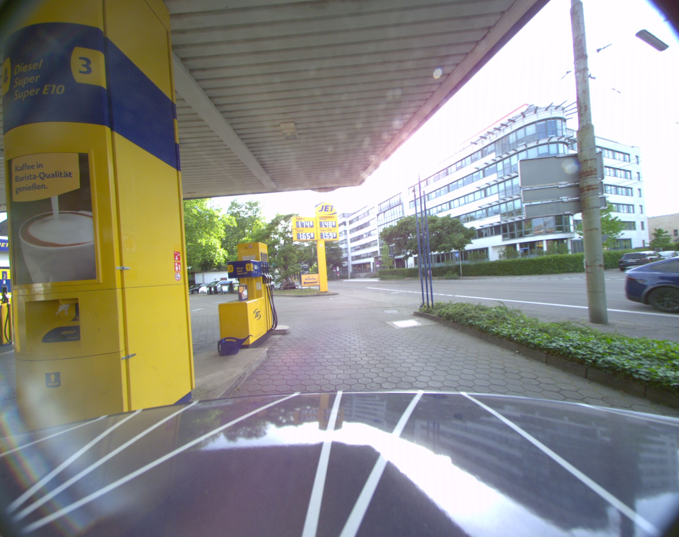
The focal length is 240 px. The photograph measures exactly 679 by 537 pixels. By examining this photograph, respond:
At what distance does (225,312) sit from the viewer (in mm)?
4818

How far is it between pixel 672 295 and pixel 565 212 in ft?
13.7

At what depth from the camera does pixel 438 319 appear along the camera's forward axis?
702 centimetres

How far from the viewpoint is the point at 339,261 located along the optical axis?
67280mm

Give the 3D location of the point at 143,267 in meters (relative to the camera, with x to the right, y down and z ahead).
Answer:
(-1.83, -0.01, 2.25)

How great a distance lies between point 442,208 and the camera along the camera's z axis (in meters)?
45.3

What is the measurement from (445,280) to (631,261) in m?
15.4

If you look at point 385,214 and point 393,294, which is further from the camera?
point 385,214

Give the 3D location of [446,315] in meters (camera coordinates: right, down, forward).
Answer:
(3.15, 1.38, 7.02)

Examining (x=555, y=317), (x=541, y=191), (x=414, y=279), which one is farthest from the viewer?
(x=414, y=279)

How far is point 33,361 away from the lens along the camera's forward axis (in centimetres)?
188

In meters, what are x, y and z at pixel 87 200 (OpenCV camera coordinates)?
(-1.91, -0.52, 1.84)

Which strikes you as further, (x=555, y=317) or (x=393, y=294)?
(x=393, y=294)

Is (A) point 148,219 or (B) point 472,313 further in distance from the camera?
(B) point 472,313

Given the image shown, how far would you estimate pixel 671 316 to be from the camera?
6.83 m

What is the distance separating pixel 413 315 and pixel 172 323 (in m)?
8.23

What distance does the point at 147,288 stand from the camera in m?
2.29

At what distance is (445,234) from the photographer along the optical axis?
1463 inches

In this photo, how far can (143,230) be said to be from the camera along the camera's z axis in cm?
229

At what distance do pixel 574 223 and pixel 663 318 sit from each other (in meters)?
33.3

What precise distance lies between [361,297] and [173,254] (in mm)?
15159

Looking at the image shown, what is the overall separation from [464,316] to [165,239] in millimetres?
6425

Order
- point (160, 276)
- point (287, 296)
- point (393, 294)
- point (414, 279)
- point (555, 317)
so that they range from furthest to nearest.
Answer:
1. point (414, 279)
2. point (287, 296)
3. point (393, 294)
4. point (555, 317)
5. point (160, 276)
